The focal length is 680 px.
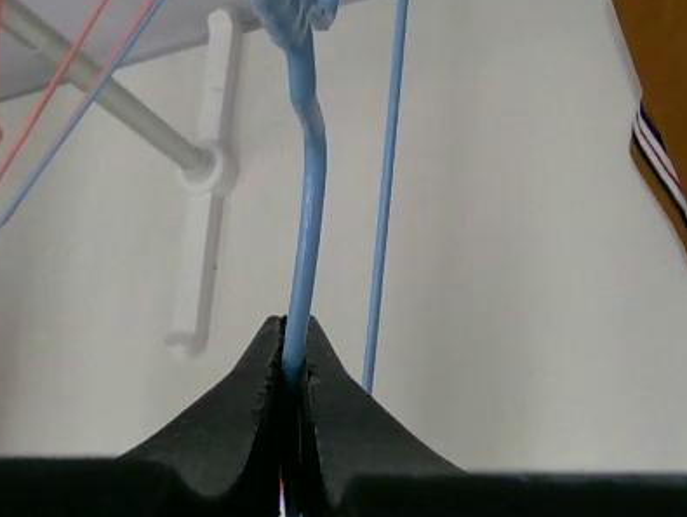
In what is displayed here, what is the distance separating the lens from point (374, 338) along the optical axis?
1.829 ft

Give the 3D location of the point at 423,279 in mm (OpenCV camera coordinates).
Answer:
(64, 17, 559)

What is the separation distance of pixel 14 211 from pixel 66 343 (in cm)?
19.3

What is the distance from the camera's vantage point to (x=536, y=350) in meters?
0.506

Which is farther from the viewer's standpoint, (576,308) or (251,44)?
(251,44)

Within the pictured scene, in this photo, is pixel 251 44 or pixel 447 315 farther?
pixel 251 44

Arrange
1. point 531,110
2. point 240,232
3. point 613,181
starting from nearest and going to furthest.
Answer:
1. point 613,181
2. point 531,110
3. point 240,232

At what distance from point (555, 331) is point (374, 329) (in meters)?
0.139

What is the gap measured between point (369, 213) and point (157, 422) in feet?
0.906

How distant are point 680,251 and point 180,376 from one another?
431 mm

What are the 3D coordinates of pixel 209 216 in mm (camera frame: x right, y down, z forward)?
(-130, -40, 652)

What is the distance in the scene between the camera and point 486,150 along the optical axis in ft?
1.864

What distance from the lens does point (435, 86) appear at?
606 mm

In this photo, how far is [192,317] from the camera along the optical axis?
2.046ft

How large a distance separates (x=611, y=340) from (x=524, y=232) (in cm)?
10.2

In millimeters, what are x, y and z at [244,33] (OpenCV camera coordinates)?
(-107, -242, 723)

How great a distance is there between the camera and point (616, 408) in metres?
0.474

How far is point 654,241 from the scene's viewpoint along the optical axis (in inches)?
19.45

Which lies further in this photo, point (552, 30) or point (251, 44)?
point (251, 44)

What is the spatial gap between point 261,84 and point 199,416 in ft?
2.094

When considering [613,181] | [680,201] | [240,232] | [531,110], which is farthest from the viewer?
[240,232]

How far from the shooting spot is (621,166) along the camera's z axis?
0.518 metres

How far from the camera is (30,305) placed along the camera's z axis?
0.748 m
